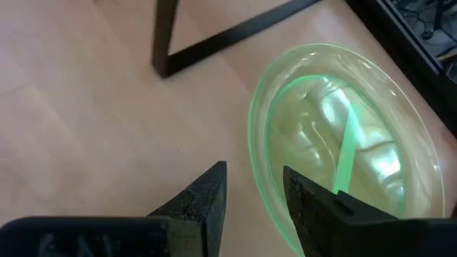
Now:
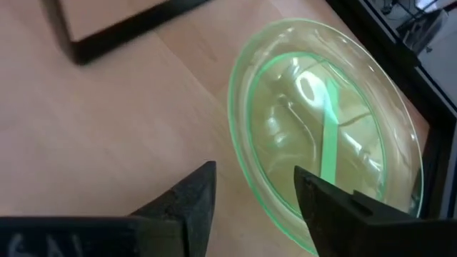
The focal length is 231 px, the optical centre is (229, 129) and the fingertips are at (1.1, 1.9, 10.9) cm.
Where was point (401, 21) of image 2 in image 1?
[442, 48]
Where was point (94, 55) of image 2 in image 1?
[176, 70]
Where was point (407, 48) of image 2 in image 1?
[450, 79]
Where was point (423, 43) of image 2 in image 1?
out of view
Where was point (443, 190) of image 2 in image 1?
out of view
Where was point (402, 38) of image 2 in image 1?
[445, 70]
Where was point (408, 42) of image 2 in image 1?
[452, 74]
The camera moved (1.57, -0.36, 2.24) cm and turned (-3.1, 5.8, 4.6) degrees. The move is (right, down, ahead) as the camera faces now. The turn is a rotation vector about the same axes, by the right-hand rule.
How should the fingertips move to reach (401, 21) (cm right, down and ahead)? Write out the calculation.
Same point in image 1: (442, 48)
Lens distortion: small
Without the rotation = (442, 48) rotated by (3.1, -5.8, -4.6) degrees = (399, 26)
Parallax in y = 26 - 21 = 5 px, too small to triangulate
Depth ≈ 19.6 cm
Right of the camera ≈ 14.8 cm
Down from the camera ≈ -9.3 cm
From the fingertips = (right, down, depth) - fingertips = (14.8, -9.3, 19.6) - (1.1, 1.9, 10.9) = (13.7, -11.2, 8.7) cm
Between the fingers? no
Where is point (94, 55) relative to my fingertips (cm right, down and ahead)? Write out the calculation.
Same point in image 1: (176, 70)
Lens distortion: small
Without the rotation = (176, 70) rotated by (3.1, -5.8, -4.6) degrees = (144, 60)
Parallax in x = 144 - 94 = 50 px
Pixels from centre = 144 - 229 = -85 px
Depth = (focal length * move right - pixels from centre * move ahead) / parallax = (231 * 1.57 - (-85) * 2.24) / 50 = (362.67 - (-190.4)) / 50 = 553.07 / 50 = 11.1 cm
Right of the camera = (x - centre x) * depth / focal length = (94 - 229) * 11.1 / 231 = -6.5 cm
Down from the camera = (y - centre y) * depth / focal length = (55 - 129) * 11.1 / 231 = -3.6 cm
From the fingertips = (right, down, depth) - fingertips = (-6.5, -3.6, 11.1) - (1.1, 1.9, 10.9) = (-7.6, -5.5, 0.2) cm
Between the fingers? no
